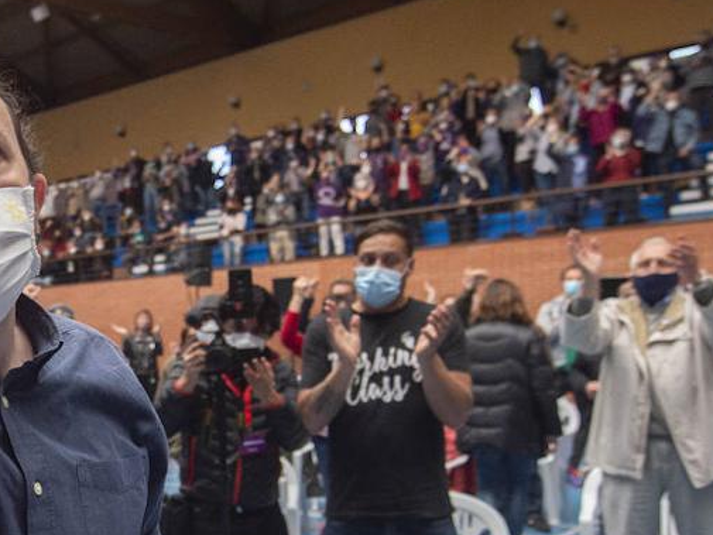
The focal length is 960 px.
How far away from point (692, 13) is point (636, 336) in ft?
38.9

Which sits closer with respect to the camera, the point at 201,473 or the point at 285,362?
the point at 201,473

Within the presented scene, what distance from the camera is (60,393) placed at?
3.56 feet

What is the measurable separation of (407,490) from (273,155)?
13270 millimetres

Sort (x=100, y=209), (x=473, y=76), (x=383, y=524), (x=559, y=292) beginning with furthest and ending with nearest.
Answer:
(x=100, y=209), (x=473, y=76), (x=559, y=292), (x=383, y=524)

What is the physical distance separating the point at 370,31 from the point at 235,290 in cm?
1524

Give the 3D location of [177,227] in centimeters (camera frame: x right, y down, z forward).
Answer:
(-318, -71, 1674)

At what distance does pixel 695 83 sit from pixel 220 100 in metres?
10.2

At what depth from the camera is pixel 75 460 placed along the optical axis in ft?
3.41

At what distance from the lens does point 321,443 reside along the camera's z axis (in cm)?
380

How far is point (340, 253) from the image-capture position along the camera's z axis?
1372cm

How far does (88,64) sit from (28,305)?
22059 millimetres

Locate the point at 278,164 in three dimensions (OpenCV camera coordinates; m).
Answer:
(-1.33, -1.75, 16.11)

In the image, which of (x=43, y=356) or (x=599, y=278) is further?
(x=599, y=278)

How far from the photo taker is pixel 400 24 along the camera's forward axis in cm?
1759

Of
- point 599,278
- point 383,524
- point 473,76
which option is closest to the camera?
point 383,524

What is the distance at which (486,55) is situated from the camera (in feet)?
54.7

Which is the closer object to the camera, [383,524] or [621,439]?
[383,524]

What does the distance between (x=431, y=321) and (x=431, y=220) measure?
10.7 meters

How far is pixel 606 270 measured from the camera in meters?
11.8

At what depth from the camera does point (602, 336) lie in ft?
14.1

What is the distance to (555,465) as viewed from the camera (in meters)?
7.43

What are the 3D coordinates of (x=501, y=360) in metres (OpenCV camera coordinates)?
(0.83, 0.53, 5.77)
